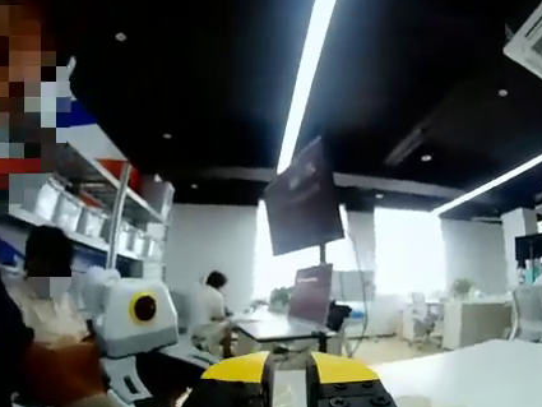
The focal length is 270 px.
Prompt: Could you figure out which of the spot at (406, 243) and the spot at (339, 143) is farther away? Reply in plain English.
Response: Looks like the spot at (406, 243).

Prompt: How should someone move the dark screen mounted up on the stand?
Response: Hold it firmly by its edges with both hands and avoid pressing on the screen or pulling any cables.

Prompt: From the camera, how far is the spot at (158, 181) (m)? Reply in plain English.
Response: Approximately 3.53 m.

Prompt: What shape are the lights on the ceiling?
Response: They are long, straight, narrow strips.

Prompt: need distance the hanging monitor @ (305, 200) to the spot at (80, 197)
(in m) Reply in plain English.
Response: approx 2.30 m

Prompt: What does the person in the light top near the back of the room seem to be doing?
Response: They seem to be working at a table.

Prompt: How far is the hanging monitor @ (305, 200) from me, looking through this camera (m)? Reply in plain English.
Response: Roughly 1.01 m.

